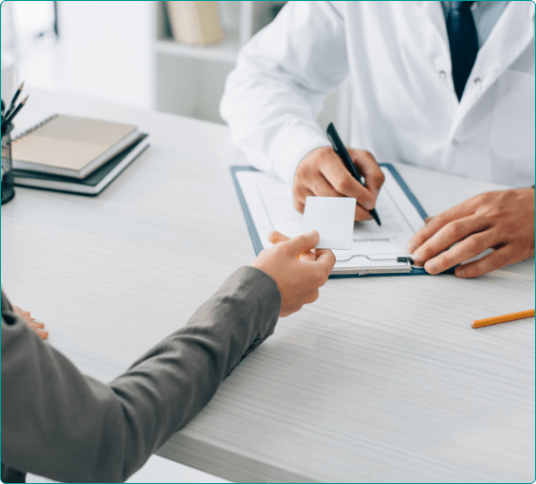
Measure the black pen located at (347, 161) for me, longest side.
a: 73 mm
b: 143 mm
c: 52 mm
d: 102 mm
b
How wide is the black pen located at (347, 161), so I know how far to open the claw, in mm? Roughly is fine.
11 mm
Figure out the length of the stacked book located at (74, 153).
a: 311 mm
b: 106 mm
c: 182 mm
c
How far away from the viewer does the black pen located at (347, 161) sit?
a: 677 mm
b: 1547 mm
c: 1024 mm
c
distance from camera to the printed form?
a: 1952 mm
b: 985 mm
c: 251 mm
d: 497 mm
b
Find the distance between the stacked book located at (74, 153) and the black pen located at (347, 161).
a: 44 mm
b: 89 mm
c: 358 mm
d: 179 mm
c
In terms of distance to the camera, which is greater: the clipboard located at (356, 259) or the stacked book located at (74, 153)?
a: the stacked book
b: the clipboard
a
